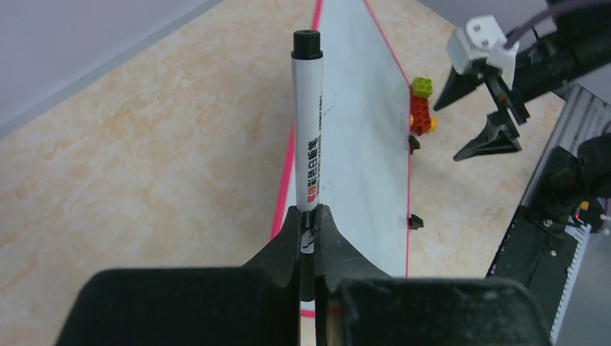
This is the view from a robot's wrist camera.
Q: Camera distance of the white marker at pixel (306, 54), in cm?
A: About 9.8cm from the camera.
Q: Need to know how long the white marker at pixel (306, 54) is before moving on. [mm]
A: close to 71mm
